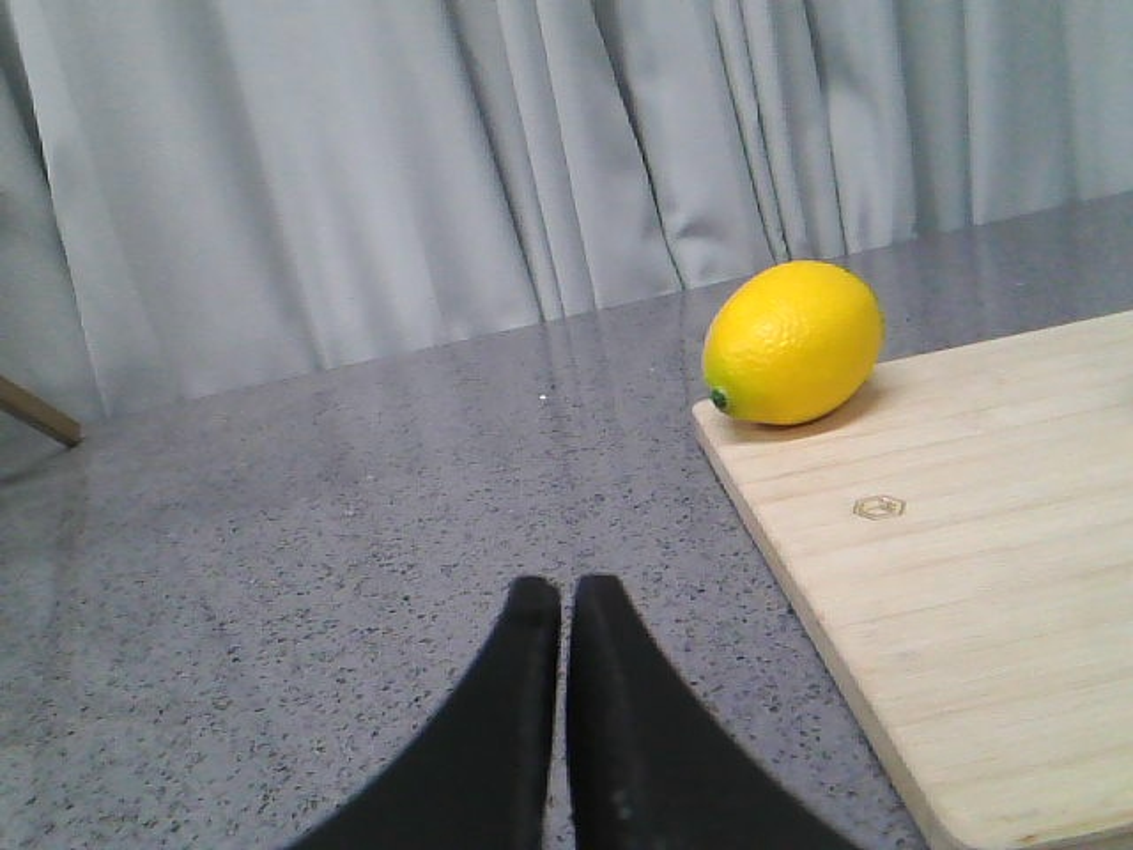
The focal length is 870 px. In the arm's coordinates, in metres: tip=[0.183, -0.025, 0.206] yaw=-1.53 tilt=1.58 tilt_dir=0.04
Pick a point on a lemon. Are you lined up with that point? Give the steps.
Lemon: pixel (792, 344)
Spot straight below the gripper: below the picture
Error right in the picture ≈ 0.088 m
Error up in the picture ≈ 0.239 m
Picture right, in the arm's axes = (cos(yaw), sin(yaw)) = (cos(-1.53), sin(-1.53)) = (0.041, -0.999)
Picture up, in the arm's axes = (-sin(yaw), cos(yaw)) = (0.999, 0.041)
Move = error right * picture right + error up * picture up = 0.088 * (0.041, -0.999) + 0.239 * (0.999, 0.041) = (0.242, -0.078) m
New position = tip + move = (0.183, -0.025) + (0.242, -0.078) = (0.425, -0.103) m
Distance to move = sqrt(0.242^2 + (-0.078)^2) = 0.254 m
Lined up (within 0.02 m)? 0.254 >= 0.02, so no
